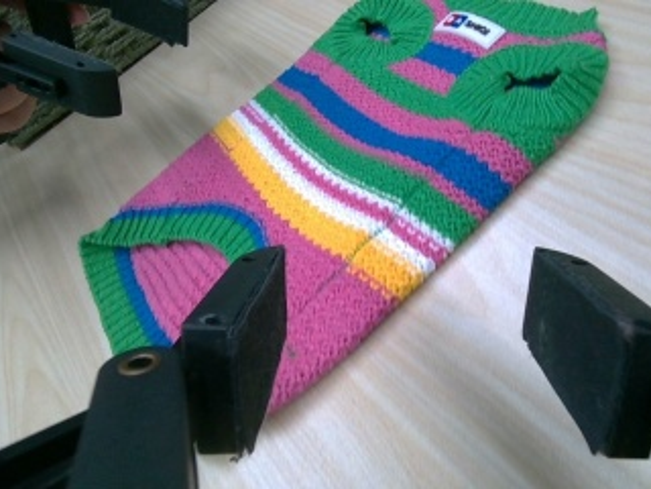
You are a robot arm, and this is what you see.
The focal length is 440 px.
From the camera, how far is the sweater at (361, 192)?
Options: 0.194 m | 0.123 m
0.194 m
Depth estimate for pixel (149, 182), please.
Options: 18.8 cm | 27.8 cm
27.8 cm
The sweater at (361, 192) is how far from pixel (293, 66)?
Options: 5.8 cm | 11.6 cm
11.6 cm
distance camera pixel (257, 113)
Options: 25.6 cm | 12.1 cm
25.6 cm
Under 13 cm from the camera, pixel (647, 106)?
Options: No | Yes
No
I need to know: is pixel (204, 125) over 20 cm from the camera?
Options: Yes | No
Yes
